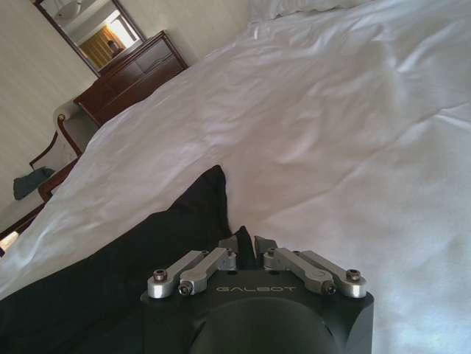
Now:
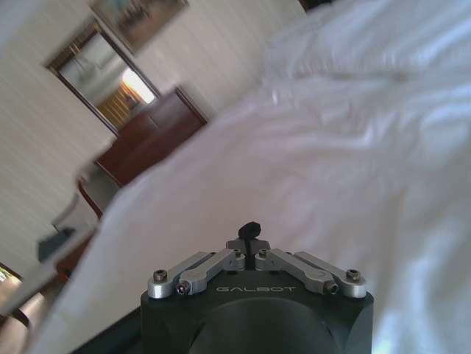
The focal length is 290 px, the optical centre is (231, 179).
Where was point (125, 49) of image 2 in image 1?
out of view
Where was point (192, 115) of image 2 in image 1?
[176, 61]
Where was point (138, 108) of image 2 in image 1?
[123, 52]
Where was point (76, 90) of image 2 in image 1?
[56, 23]
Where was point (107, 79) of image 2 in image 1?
[90, 18]
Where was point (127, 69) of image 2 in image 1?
[112, 8]
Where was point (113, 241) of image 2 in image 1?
[101, 150]
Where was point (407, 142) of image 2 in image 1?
[341, 45]
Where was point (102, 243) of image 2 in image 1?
[90, 157]
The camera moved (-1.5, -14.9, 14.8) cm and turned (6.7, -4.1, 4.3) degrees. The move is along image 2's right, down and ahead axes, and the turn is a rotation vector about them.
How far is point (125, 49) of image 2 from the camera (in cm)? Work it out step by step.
Same point in image 1: out of view, so can't triangulate
Depth ≈ 297.7 cm
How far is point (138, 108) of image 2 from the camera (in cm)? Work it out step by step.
Same point in image 1: (123, 52)
Lens distortion: small
Without the rotation = (123, 52) rotated by (-6.7, 4.1, -4.3) degrees = (143, 100)
Parallax in y = 100 - 108 = -8 px, too small to triangulate
Depth ≈ 317.7 cm
